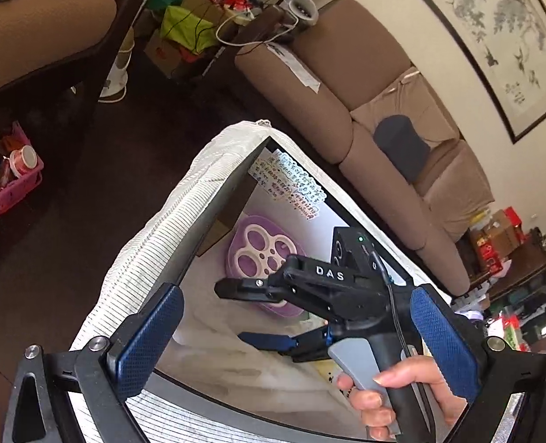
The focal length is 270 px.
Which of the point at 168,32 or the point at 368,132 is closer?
the point at 168,32

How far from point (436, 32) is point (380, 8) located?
1.309 ft

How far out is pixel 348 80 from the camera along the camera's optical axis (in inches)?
51.94

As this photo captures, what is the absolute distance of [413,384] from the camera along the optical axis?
143 mm

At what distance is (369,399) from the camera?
5.63 inches

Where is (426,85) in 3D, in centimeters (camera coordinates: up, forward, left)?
(79.8, 127.2, -89.3)

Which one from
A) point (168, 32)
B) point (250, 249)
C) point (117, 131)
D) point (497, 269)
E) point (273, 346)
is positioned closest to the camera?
point (273, 346)

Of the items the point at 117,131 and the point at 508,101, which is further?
the point at 508,101

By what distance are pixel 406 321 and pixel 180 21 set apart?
4.131ft

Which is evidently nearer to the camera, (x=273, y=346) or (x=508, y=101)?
(x=273, y=346)

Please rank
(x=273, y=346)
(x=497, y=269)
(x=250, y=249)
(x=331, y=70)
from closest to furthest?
(x=273, y=346) → (x=250, y=249) → (x=331, y=70) → (x=497, y=269)

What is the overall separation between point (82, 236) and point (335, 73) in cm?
140.2

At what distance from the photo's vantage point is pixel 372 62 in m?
1.259

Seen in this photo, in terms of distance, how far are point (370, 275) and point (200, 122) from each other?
3.545 ft

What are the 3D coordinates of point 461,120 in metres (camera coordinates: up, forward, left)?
(0.715, 1.506, -1.335)

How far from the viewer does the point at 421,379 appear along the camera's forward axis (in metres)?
0.140

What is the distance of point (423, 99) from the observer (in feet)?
4.215

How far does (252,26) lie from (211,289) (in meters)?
1.020

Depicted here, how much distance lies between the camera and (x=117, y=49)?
1.769ft

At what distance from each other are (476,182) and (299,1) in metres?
1.605

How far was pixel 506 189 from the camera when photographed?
1.711m

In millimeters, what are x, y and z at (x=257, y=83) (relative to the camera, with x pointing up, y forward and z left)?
(525, 948, 68)

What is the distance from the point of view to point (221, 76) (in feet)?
3.284
